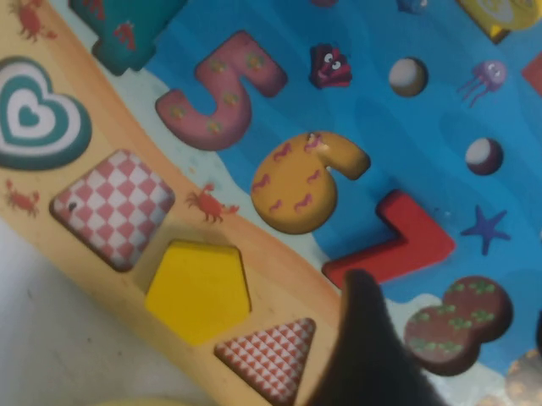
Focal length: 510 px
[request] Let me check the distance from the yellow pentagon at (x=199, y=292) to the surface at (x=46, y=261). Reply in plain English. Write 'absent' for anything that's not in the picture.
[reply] distance from the yellow pentagon at (x=199, y=292) to the surface at (x=46, y=261) is roughly 5.6 cm
